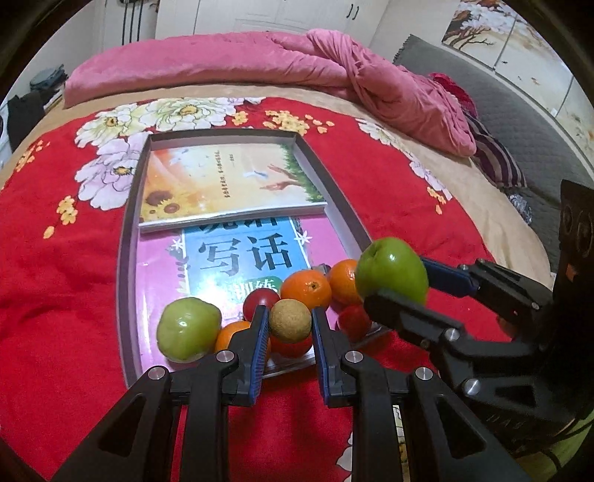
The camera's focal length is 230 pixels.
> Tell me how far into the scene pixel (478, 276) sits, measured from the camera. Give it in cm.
About 11.6 centimeters.
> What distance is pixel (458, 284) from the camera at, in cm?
About 12.0 centimeters.
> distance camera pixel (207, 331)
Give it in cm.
About 13.4 centimeters.
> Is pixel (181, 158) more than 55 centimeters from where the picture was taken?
No.
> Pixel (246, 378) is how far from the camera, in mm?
About 72 millimeters.
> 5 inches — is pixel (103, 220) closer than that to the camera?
No.
